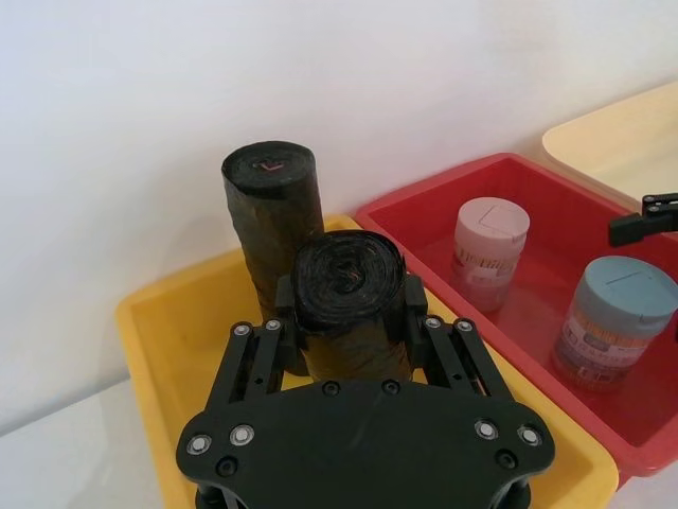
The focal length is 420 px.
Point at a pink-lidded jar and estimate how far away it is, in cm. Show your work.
Position in the image: (493, 225)
Endpoints: (455, 245), (517, 261)
Size in the image = √((517 − 455)² + (261 − 245)²) = 64 px
Physical size ≈ 4.7 cm
Depth = focal length × physical size / size in the image = 420 × 4.7 / 64 = 30.8 cm
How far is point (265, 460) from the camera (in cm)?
9.6
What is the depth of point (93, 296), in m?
0.270
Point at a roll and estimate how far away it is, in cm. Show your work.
Position in the image: (350, 270)
Endpoints: (295, 309), (404, 303)
Size in the image = √((404 − 295)² + (309 − 303)²) = 109 px
Physical size ≈ 4.1 cm
Depth = focal length × physical size / size in the image = 420 × 4.1 / 109 = 15.8 cm
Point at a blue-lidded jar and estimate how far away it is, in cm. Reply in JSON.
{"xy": [625, 302], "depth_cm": 23.6}
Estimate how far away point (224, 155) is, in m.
0.257
